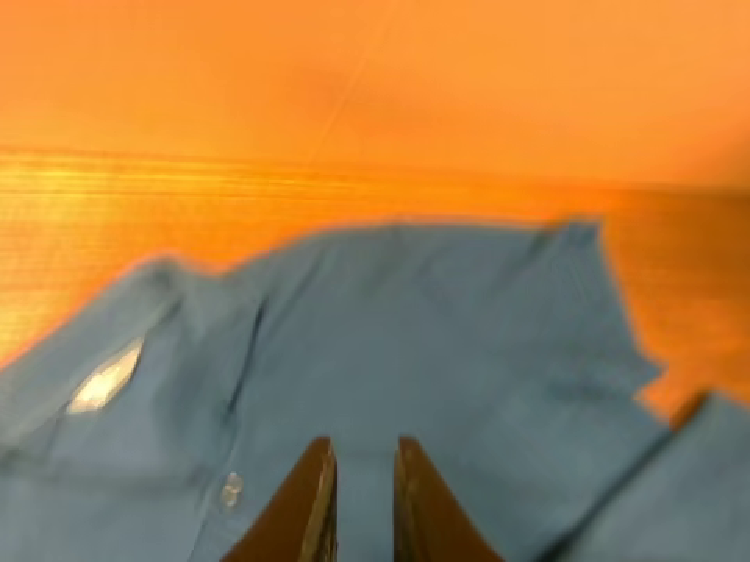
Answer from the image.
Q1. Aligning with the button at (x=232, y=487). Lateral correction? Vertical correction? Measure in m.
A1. 0.079 left, 0.163 down

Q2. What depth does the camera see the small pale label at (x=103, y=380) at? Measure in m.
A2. 0.291

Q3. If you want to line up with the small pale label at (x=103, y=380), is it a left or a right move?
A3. left

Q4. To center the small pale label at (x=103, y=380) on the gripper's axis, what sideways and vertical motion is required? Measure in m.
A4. 0.153 left, 0.107 down

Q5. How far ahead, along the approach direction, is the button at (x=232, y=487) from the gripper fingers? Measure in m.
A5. 0.139

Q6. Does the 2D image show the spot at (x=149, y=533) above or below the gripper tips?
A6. below

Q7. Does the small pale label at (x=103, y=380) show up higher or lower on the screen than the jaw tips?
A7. higher

